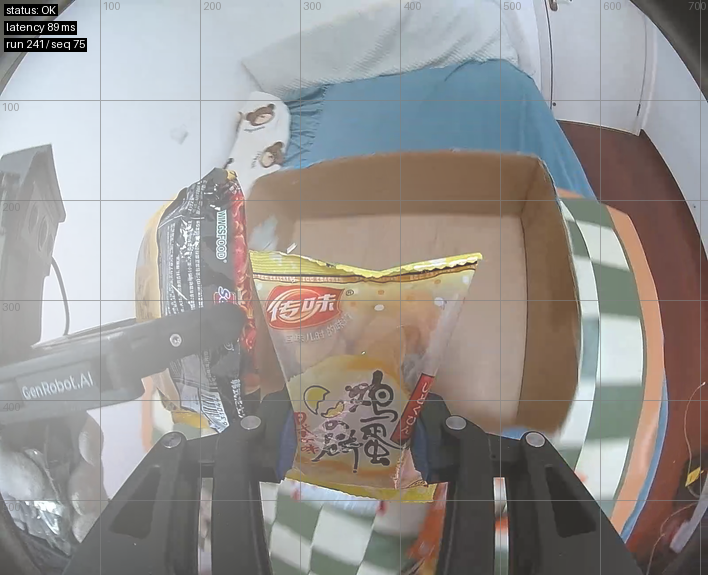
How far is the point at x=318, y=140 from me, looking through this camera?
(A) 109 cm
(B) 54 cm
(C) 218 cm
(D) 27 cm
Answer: (A) 109 cm
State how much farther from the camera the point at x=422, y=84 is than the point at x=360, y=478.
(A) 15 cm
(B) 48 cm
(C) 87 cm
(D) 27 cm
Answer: (C) 87 cm
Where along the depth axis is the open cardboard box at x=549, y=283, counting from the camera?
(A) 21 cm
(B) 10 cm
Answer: (A) 21 cm
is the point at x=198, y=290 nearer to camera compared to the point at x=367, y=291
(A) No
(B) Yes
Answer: (A) No
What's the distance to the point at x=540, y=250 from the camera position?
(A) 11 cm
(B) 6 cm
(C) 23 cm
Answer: (C) 23 cm
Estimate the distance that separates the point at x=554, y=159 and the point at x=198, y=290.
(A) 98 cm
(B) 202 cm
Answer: (A) 98 cm
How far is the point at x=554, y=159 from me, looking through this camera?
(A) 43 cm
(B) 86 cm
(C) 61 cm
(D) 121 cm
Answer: (C) 61 cm
